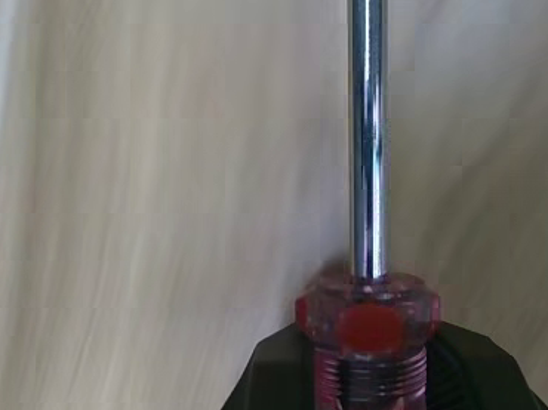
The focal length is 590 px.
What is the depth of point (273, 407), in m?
0.073
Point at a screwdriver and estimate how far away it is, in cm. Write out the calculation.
Location: (368, 317)
Opposite edges: (311, 284), (424, 284)
Size in pixels = 424 − 311 = 113 px
Physical size ≈ 1.7 cm
Depth = focal length × physical size ÷ size in pixels = 590 × 1.7 ÷ 113 = 8.9 cm
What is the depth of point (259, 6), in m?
0.093
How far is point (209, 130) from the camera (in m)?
0.100
